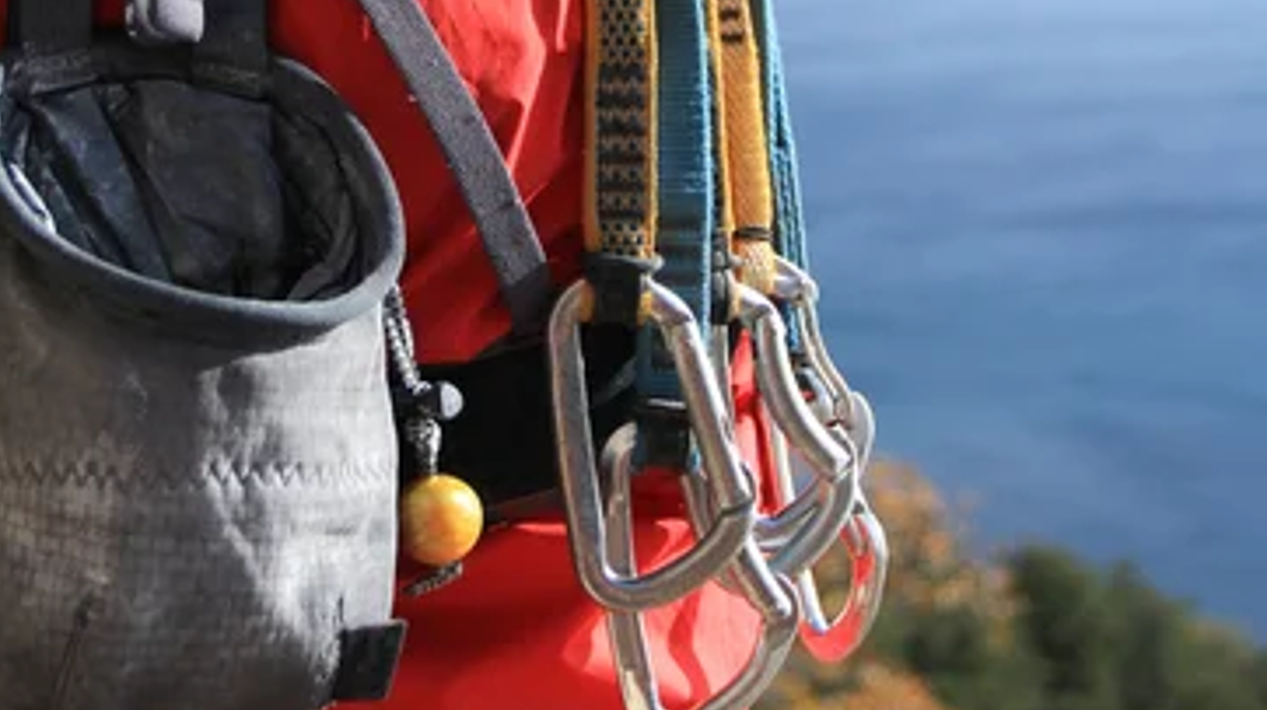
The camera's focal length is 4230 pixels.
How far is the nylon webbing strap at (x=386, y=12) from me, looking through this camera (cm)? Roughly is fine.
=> Approx. 105cm
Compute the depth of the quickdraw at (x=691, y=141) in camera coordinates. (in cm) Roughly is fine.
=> Approx. 111cm
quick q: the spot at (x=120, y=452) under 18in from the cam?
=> No
